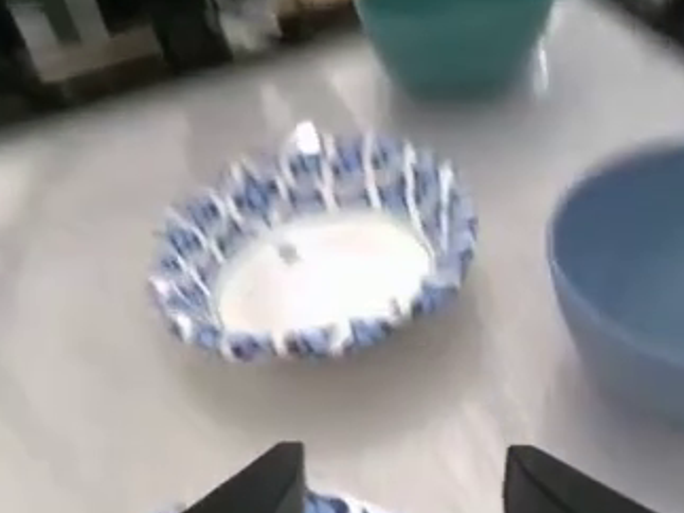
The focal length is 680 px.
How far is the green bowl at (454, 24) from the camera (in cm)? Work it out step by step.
Real size ≈ 13.6 cm
Edge pixels: (367, 34), (538, 34)
Size in the image = 538 - 367 = 171 px
Distance = focal length · real size / size in the image = 680 · 13.6 / 171 = 54.1 cm
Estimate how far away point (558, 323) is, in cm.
38.4
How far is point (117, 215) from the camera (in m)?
0.535
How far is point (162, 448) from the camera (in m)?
0.365
